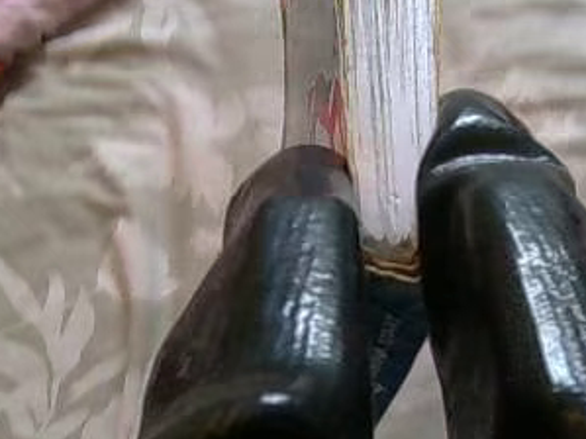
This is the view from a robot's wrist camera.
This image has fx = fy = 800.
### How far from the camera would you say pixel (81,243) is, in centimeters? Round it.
44 centimeters

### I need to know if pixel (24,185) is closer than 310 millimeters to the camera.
no

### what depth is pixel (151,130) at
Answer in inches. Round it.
19 inches

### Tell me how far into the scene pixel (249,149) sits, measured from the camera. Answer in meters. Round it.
0.46 meters

